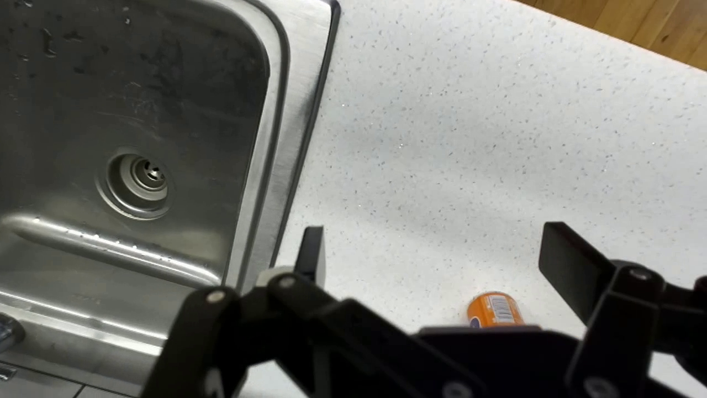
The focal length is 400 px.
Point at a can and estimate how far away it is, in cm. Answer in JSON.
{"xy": [494, 310], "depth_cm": 44.0}
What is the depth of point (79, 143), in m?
0.54
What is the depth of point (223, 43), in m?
0.45
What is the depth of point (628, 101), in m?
0.36
